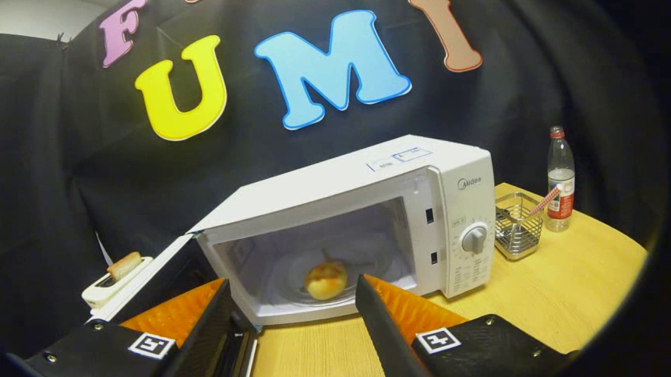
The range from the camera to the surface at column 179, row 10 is 514 millimetres.
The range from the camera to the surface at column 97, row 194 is 601 millimetres.
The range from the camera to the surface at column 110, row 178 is 602 millimetres.
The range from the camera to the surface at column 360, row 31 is 541 millimetres.
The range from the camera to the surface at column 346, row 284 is 372 millimetres.
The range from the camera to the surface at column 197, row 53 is 559 millimetres.
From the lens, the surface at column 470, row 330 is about 73 millimetres away.
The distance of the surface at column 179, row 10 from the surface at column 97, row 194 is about 795 millimetres.
